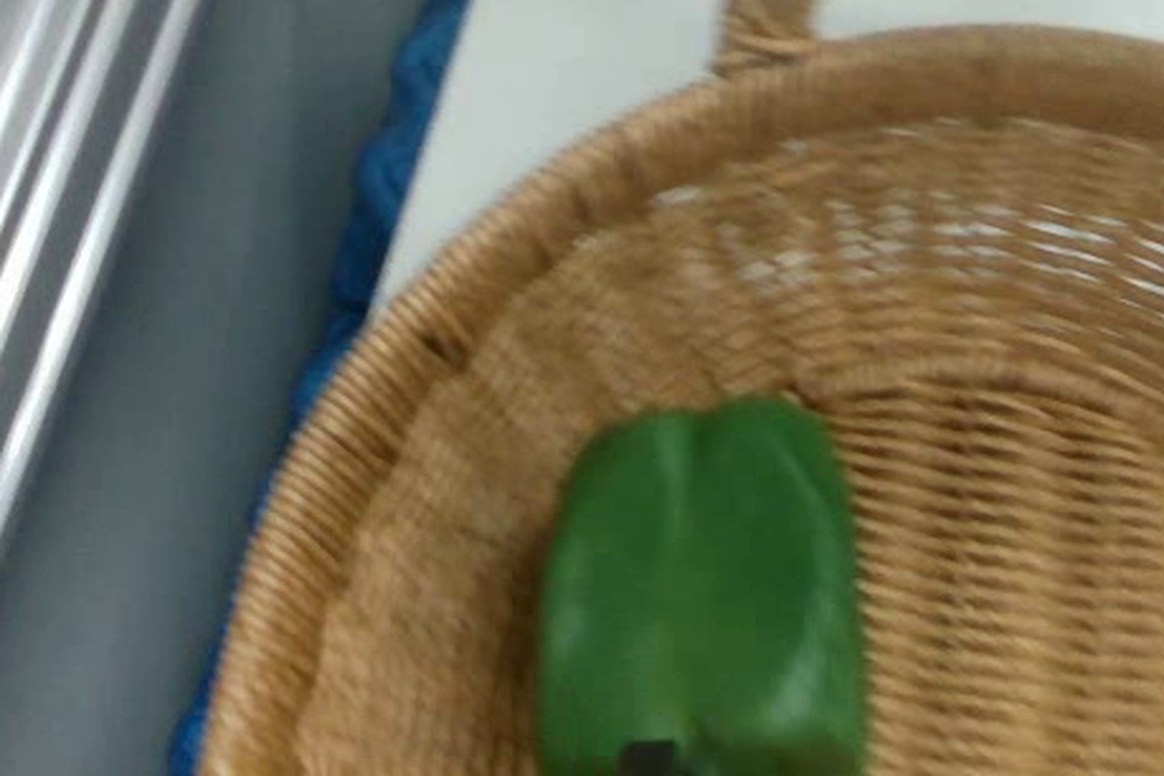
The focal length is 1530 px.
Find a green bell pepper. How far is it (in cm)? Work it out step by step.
Location: (698, 602)
Edge pixels: (539, 621), (858, 600)
Size in the image = sqrt((858 - 539)**2 + (621 - 600)**2) = 320 px
Physical size ~ 5.9 cm
Distance = focal length * physical size / size in the image = 1530 * 5.9 / 320 = 28.2 cm
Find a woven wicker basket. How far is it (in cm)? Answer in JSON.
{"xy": [1086, 72], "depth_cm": 29.7}
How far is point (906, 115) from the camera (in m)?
0.314
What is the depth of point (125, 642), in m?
0.596
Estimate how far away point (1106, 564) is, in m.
0.337
